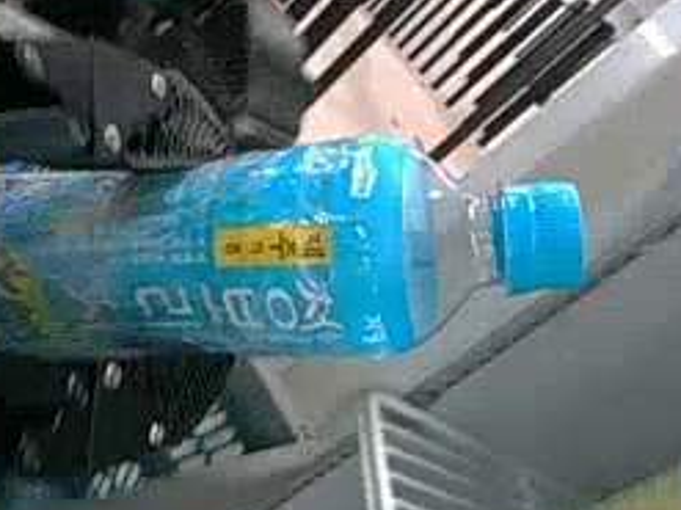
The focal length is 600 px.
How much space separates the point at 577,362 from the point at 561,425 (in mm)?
74

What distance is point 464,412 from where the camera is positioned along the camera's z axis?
412mm

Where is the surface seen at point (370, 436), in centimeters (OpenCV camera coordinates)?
(1.8, 10.6, 34.8)

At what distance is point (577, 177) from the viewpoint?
296mm

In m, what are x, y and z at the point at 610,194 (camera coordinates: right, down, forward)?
(0.145, -0.033, 0.304)

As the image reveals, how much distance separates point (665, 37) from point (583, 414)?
0.926ft

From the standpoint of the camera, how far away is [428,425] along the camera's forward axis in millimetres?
398

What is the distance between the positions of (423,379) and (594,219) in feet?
0.493

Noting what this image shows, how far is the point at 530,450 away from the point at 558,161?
0.262 meters

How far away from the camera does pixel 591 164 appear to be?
11.46 inches

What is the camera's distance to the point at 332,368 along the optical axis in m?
0.375

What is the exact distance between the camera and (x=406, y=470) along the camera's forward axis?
1.174 feet

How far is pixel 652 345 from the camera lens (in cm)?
38.8

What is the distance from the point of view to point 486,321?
357 mm

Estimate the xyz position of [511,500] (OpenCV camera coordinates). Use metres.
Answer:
(0.125, 0.180, 0.424)

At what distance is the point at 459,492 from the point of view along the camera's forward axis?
15.14 inches
